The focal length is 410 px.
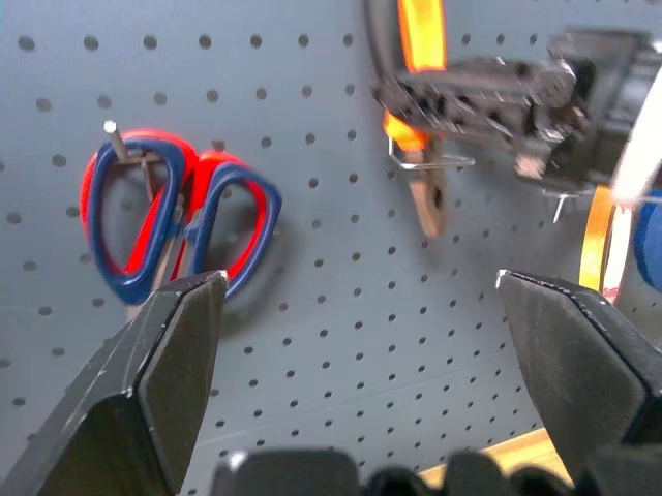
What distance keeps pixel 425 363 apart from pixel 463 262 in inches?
3.66

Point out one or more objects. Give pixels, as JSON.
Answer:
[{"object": "metal hook", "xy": [409, 165]}]

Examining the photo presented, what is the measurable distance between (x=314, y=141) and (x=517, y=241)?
7.27 inches

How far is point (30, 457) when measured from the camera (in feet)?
0.175

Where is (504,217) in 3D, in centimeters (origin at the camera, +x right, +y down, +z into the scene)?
(13.2, -2.5, 30.9)

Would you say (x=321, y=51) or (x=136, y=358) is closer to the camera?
(x=136, y=358)

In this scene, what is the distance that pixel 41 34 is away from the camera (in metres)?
0.191

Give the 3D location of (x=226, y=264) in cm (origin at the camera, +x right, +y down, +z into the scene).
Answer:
(-6.5, 0.9, 25.2)

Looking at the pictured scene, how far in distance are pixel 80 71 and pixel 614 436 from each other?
24.7cm

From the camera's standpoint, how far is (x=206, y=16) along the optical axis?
210 millimetres

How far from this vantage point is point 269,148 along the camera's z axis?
239 mm

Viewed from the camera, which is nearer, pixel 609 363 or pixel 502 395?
pixel 609 363

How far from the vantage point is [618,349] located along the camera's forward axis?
67mm

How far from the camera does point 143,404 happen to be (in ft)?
0.203

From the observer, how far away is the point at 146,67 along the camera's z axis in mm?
208

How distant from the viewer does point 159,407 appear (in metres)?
0.066

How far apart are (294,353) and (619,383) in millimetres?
249

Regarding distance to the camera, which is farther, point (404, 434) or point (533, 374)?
point (404, 434)
